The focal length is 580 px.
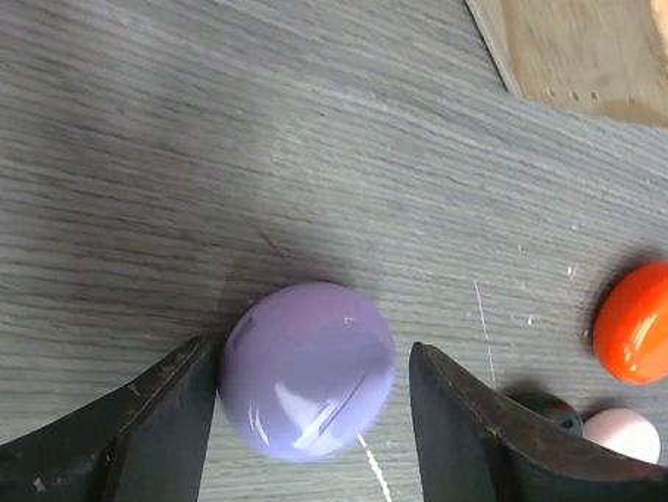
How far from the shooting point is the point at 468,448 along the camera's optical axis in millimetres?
89

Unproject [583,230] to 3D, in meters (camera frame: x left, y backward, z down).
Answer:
(-0.086, -0.200, -0.007)

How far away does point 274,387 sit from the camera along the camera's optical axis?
0.435 ft

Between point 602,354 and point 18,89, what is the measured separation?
0.205 metres

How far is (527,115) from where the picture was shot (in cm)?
17.0

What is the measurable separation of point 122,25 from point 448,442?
100mm

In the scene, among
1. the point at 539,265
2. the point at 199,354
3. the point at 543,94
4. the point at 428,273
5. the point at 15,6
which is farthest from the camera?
the point at 539,265

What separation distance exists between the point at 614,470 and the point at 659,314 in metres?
0.163

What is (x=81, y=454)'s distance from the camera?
0.234 ft

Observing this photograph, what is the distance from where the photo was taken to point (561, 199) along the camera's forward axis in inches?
7.45

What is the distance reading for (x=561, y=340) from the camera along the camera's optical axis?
21.8 centimetres

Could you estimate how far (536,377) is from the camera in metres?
0.219

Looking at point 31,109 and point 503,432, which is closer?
point 503,432

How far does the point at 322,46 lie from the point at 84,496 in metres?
0.106

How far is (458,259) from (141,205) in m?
0.096

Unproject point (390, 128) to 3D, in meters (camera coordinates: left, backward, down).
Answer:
(-0.014, -0.150, -0.031)

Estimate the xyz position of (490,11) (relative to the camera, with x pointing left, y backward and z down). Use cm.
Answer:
(-3.7, -14.2, -5.7)

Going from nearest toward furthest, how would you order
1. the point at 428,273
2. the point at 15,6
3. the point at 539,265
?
1. the point at 15,6
2. the point at 428,273
3. the point at 539,265

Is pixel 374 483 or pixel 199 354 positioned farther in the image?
pixel 374 483

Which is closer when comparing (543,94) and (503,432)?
(503,432)

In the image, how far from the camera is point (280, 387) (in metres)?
0.133

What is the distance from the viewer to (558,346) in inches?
8.59

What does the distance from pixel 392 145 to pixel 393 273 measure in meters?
0.037
